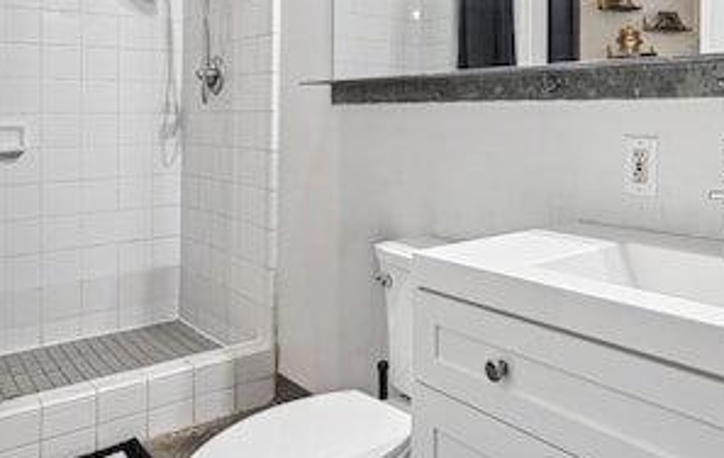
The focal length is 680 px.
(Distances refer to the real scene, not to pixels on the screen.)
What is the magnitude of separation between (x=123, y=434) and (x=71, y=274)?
955mm

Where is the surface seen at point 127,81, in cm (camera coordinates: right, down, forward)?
(-95, -63, 310)

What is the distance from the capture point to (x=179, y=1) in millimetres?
3166

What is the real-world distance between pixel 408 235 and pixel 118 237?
172cm

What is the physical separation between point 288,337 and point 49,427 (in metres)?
0.70

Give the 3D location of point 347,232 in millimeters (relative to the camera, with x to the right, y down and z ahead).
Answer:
(-27, 6, 2089)

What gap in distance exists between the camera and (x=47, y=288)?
9.99 ft

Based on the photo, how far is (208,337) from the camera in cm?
303

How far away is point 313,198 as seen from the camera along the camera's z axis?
225 centimetres

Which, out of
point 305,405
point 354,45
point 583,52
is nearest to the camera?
point 583,52

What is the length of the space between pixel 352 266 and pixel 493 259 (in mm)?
1070

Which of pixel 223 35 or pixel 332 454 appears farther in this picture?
pixel 223 35

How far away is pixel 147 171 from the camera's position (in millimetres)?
3190

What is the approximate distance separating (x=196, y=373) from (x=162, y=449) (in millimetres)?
238

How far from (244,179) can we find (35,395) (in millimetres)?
923

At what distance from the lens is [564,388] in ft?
2.81

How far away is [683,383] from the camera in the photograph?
2.31 ft

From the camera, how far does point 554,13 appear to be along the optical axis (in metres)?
1.38

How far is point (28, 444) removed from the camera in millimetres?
2226

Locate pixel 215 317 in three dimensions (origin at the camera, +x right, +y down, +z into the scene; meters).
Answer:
(-0.55, 0.35, 2.98)

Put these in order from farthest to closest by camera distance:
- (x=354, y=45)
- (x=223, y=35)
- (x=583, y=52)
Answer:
(x=223, y=35), (x=354, y=45), (x=583, y=52)

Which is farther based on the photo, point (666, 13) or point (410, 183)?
point (410, 183)

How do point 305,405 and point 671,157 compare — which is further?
point 305,405
